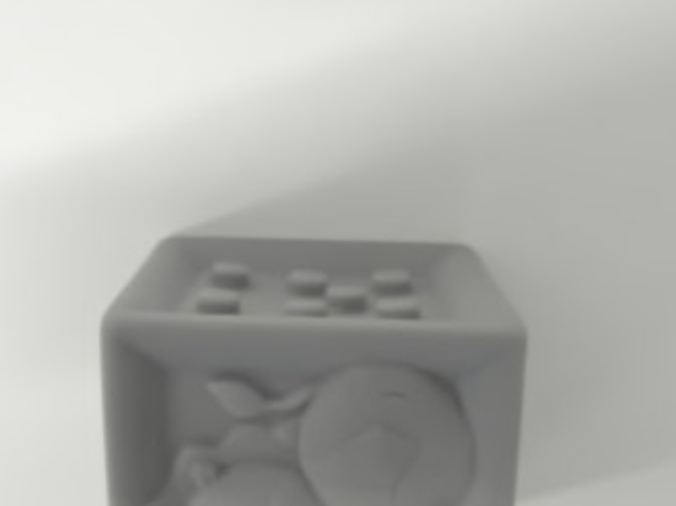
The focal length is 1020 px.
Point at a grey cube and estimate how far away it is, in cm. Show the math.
Pixel: (312, 397)
Edge pixels: (108, 459), (515, 470)
Size in pixels = sqrt((515 - 108)**2 + (470 - 459)**2) = 407 px
Physical size ~ 5.3 cm
Distance from the camera = focal length * physical size / size in pixels = 1020 * 5.3 / 407 = 13.3 cm
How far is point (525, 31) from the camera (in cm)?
16.6
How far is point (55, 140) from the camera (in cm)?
17.1
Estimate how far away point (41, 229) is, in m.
0.18
